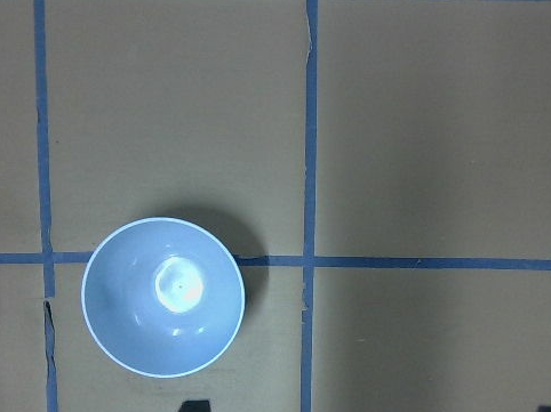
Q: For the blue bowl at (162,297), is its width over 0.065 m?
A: yes
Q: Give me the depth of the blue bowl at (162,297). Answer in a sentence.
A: Its depth is about 0.491 m.
